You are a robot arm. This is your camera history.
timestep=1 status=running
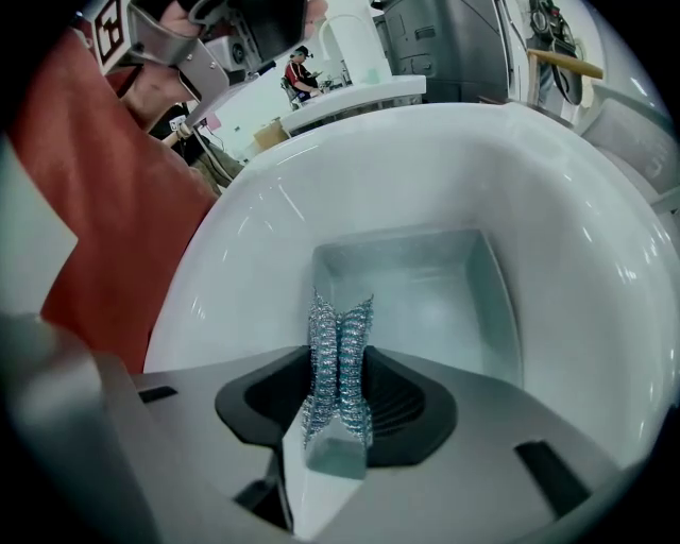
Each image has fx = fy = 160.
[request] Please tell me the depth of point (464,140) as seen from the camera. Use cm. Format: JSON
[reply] {"result_cm": 10.4}
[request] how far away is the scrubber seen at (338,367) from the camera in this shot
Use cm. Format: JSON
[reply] {"result_cm": 8.2}
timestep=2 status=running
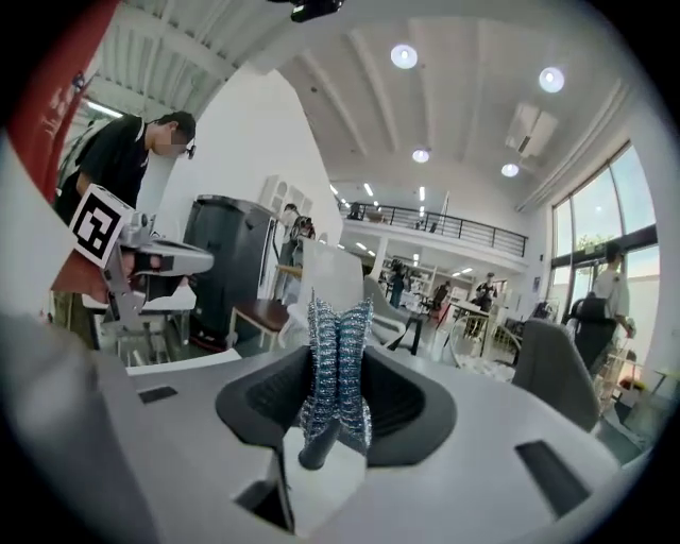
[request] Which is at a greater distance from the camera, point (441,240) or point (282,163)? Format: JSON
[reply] {"result": "point (441,240)"}
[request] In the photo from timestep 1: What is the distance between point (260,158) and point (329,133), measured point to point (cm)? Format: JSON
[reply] {"result_cm": 10.4}
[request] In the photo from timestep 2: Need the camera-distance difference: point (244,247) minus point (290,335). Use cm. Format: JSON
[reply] {"result_cm": 23.7}
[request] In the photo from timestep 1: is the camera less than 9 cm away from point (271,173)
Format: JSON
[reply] {"result": false}
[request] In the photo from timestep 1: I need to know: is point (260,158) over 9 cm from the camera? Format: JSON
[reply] {"result": true}
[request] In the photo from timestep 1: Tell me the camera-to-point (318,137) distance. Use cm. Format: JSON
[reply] {"result_cm": 16.0}
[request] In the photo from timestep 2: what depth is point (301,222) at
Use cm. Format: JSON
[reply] {"result_cm": 181.4}
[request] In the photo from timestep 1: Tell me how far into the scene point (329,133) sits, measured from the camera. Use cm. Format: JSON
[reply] {"result_cm": 15.6}
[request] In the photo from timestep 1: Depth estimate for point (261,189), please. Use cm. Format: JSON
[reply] {"result_cm": 15.6}
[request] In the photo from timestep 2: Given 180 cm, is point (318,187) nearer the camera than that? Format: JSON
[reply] {"result": false}
